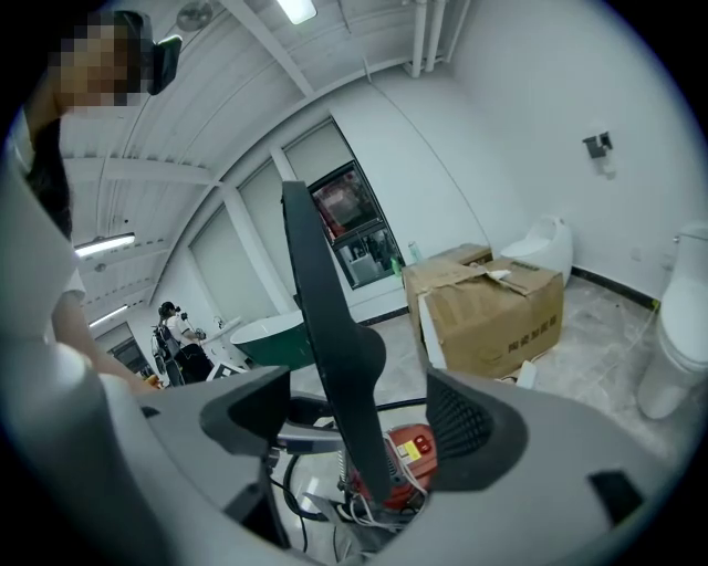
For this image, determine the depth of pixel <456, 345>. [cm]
65.2 cm.
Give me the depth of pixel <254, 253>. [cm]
202.8 cm.
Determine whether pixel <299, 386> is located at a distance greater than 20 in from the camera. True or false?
True.
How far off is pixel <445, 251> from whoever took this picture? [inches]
60.6 in.
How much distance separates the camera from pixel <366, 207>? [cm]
184.7 cm.
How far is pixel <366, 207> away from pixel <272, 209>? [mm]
1222 mm.
